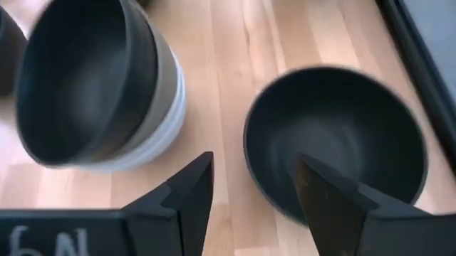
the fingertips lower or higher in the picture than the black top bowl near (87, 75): Lower.
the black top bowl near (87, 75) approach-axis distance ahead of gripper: 0.137m.
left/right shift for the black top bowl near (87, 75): 0.152m left.
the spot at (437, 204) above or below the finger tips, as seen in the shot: Below.
